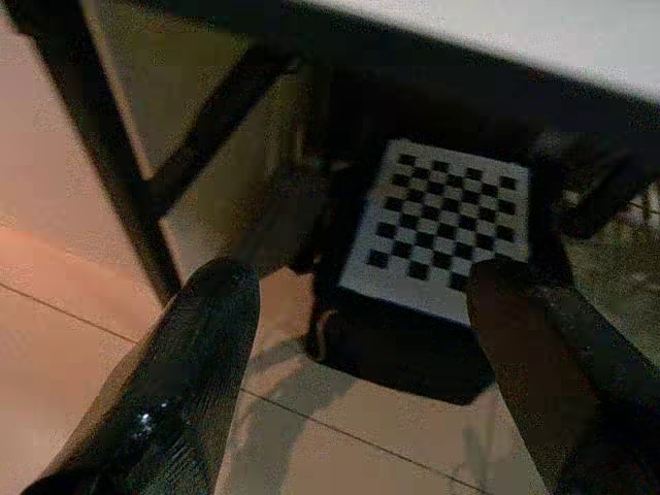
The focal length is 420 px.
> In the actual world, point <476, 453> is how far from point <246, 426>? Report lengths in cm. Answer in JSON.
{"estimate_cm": 40.8}
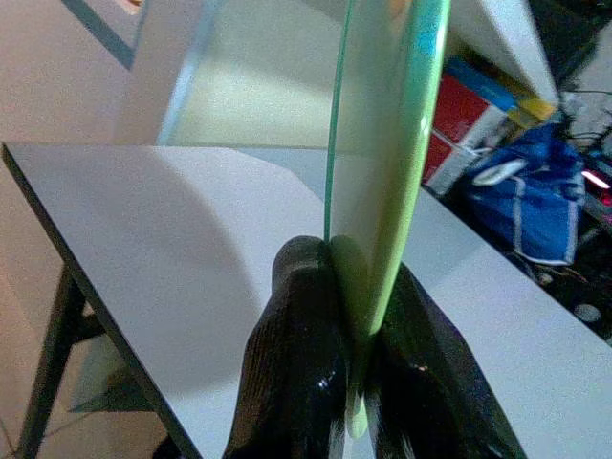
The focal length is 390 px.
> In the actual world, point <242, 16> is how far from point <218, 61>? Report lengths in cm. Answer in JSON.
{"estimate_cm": 5.7}
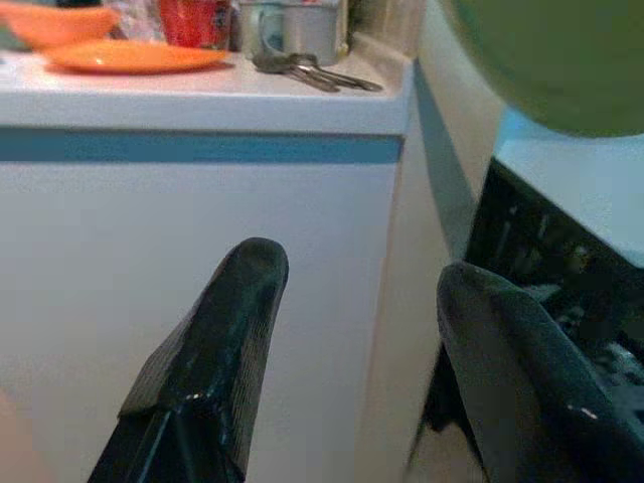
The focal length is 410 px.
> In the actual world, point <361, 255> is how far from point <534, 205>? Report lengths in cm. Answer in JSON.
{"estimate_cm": 19.5}
